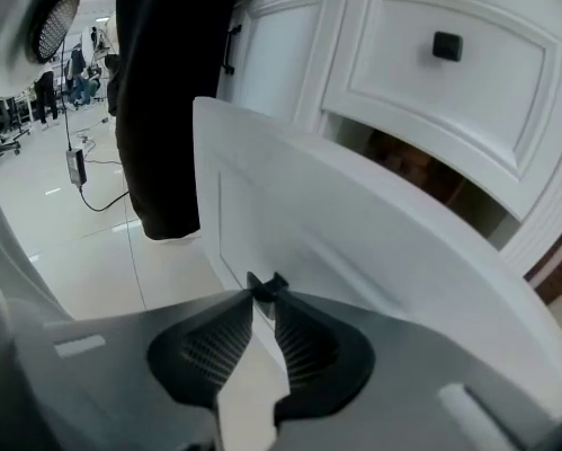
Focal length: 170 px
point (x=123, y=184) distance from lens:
20.7 inches
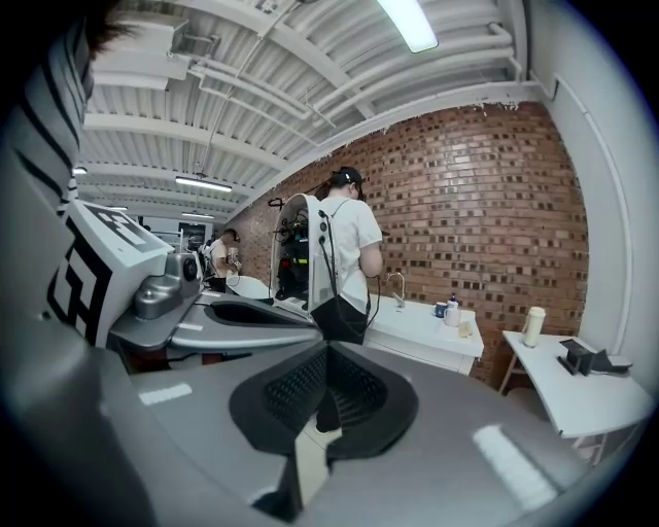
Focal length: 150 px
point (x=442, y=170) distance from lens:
39.5 inches
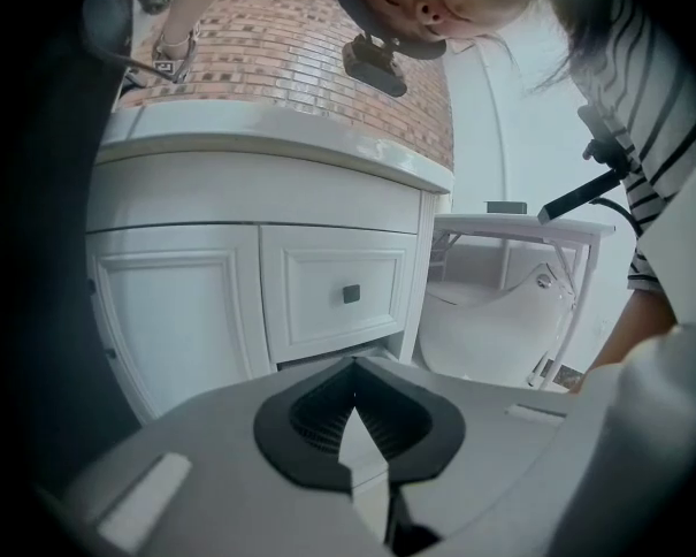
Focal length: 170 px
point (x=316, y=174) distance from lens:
8.7 inches
